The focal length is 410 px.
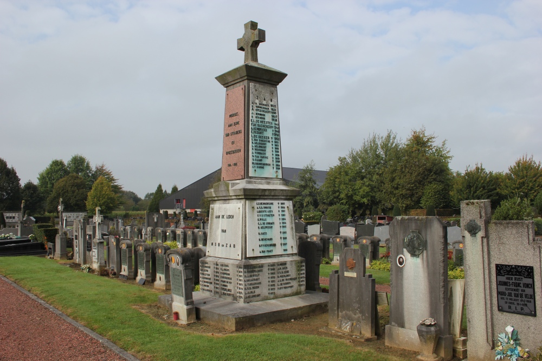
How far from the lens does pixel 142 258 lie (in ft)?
42.2

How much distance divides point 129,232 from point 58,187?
4404 centimetres

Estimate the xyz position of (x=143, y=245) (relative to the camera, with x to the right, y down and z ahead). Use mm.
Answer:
(-3965, 2046, 12930)

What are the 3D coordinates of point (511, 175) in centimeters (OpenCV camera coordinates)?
(2212, -45, 3806)

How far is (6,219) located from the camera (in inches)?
1244

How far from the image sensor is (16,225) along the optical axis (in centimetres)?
2934

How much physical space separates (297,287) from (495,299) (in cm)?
430

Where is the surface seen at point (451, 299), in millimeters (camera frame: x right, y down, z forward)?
(2456, 1618, 5648)

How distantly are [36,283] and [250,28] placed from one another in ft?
30.3

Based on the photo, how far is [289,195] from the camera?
8906mm

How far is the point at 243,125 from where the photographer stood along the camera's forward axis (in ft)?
28.1

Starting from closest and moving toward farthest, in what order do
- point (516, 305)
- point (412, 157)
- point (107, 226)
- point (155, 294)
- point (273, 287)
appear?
1. point (516, 305)
2. point (273, 287)
3. point (155, 294)
4. point (107, 226)
5. point (412, 157)

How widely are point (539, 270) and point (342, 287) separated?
287 cm

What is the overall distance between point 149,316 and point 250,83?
514 centimetres

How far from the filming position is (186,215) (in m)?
56.0

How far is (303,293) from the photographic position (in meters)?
8.81

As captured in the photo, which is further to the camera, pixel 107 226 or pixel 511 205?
pixel 107 226

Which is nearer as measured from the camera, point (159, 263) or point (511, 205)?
point (159, 263)

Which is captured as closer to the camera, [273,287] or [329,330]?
[329,330]

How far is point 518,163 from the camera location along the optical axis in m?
38.2

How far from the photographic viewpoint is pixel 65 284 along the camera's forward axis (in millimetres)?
11656

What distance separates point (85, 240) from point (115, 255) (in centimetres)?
320

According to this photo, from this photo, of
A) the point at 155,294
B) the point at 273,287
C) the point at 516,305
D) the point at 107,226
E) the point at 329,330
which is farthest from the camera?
the point at 107,226
